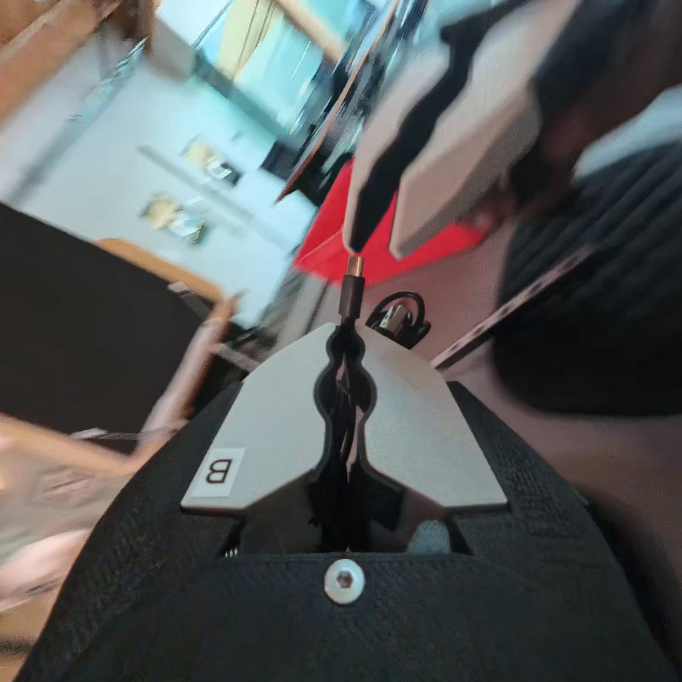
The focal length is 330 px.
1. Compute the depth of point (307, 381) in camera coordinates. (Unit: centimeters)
9.5
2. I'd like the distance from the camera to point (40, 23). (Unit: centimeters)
367.6
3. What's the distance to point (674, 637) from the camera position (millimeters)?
114
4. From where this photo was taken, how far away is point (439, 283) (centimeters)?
35.3
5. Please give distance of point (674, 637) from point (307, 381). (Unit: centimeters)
16.3
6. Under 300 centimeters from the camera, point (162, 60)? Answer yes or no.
no
